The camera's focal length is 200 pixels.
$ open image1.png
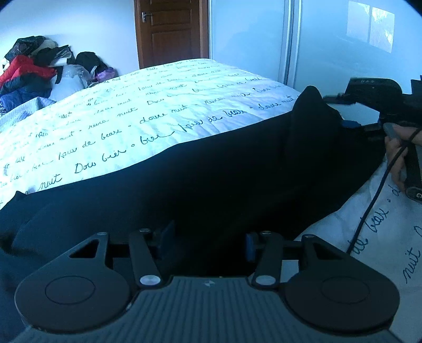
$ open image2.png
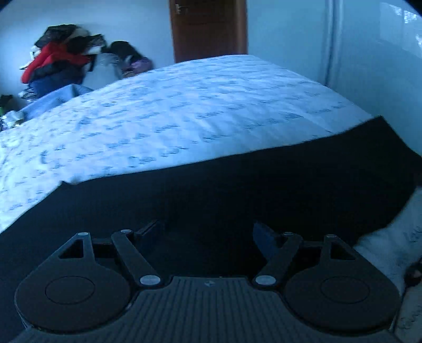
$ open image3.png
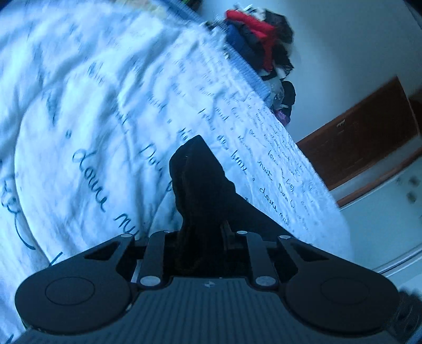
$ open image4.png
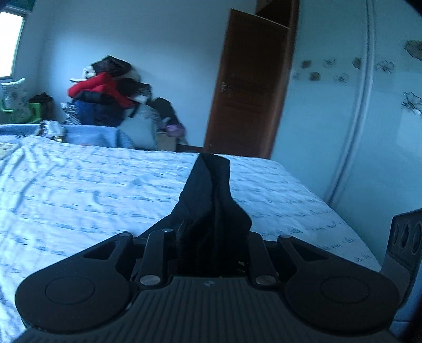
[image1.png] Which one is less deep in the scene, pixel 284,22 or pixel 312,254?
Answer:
pixel 312,254
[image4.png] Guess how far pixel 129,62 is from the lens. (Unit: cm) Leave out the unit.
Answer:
201.5
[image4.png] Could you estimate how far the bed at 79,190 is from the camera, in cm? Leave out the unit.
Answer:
41.6
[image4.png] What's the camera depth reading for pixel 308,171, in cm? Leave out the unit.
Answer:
112.6
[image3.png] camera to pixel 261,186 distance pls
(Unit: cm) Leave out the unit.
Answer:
31.9
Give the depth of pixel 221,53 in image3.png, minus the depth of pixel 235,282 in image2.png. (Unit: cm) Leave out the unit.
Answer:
57.1
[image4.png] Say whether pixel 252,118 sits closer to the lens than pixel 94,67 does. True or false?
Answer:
False
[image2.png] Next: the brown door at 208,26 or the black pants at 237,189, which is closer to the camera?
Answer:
black pants
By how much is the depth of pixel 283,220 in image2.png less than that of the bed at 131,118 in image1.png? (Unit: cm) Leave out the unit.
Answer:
15.2
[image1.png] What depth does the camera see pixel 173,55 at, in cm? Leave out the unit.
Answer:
210.2
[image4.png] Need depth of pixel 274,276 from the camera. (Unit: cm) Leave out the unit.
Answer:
6.1
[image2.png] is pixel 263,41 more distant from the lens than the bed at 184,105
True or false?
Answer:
True
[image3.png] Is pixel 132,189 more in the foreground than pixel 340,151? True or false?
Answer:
True
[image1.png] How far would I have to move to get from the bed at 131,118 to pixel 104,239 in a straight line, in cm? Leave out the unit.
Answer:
28.3
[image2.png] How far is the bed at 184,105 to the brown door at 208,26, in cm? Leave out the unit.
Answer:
229.2
